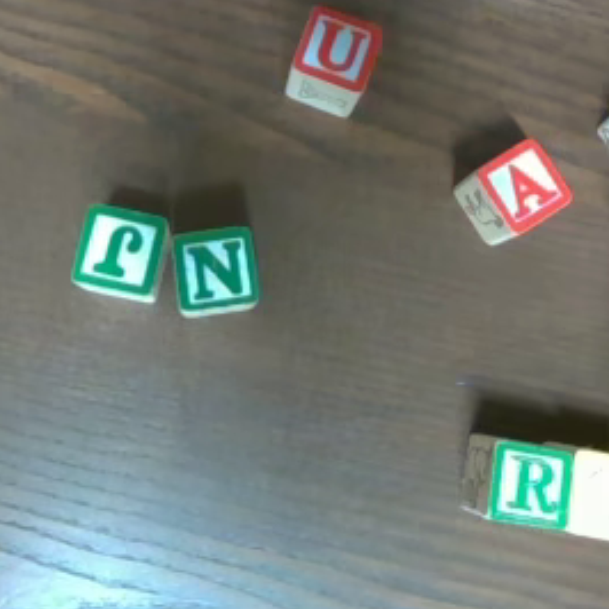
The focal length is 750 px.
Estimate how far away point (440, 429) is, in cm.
29.9
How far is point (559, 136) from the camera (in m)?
0.329
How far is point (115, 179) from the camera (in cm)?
30.8
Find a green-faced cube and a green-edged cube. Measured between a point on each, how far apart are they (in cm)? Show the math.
Green-faced cube: pixel (122, 239), depth ≈ 27.3 cm
Green-edged cube: pixel (518, 475), depth ≈ 26.9 cm
Offset across the image ≈ 16.8 cm
Depth offset = 27.3 - 26.9 = 0.4 cm
Total distance = √(offset across the image² + depth offset²) = √(16.8² + 0.4²) = 16.8 cm
